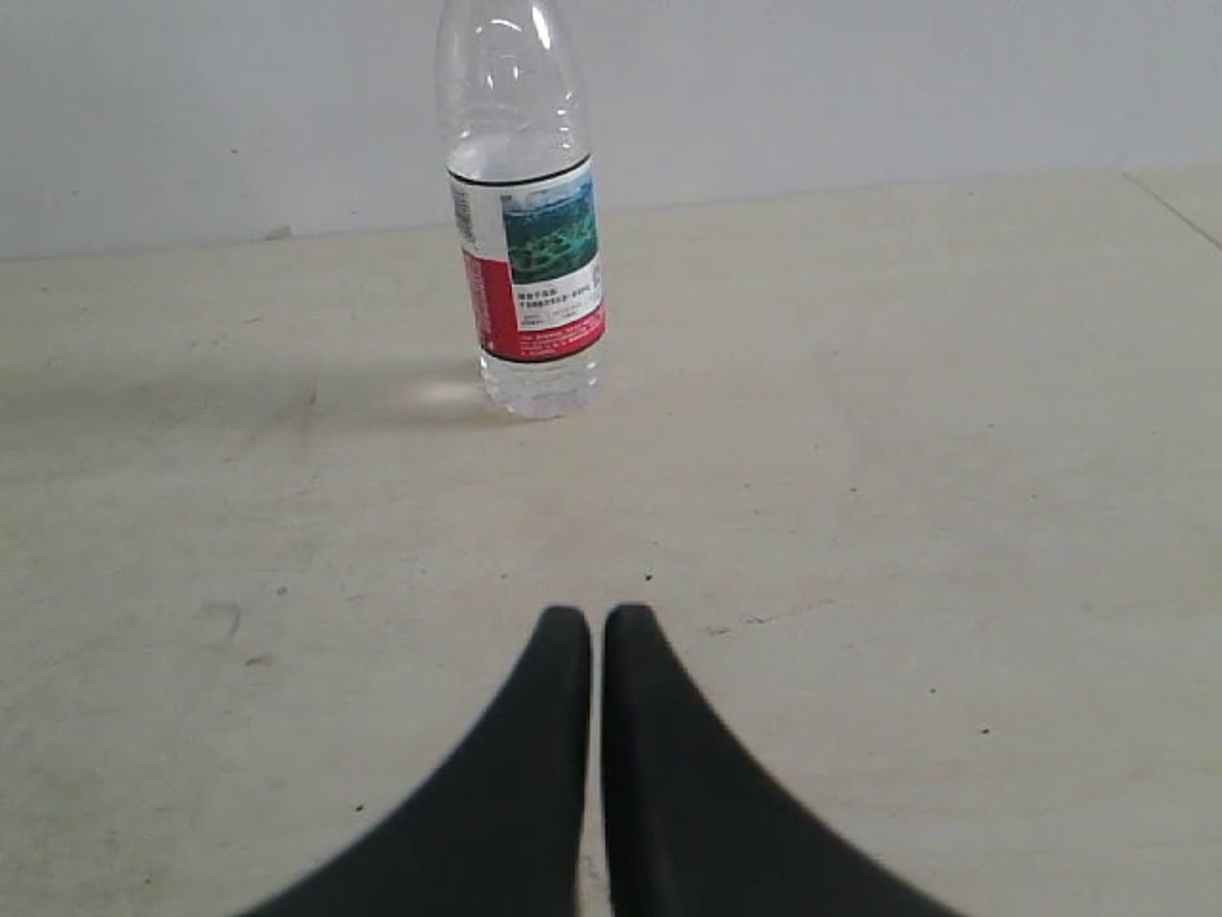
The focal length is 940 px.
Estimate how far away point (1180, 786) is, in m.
0.283
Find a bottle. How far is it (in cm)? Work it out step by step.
Position in the image: (510, 109)
Edge pixels: (455, 215), (593, 195)
Size in the image = √((593 - 455)² + (215 - 195)²) = 139 px
Real size ≈ 6.3 cm
Depth = focal length · real size / size in the image = 940 · 6.3 / 139 = 42.6 cm
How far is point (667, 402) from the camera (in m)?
0.475
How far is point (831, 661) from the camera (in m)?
0.333
